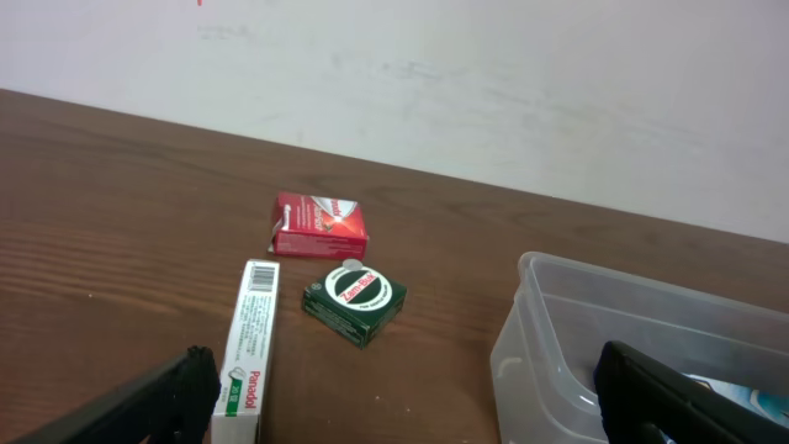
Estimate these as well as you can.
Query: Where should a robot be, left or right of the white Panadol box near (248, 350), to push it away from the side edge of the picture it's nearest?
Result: left
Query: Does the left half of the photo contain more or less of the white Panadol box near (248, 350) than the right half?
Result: more
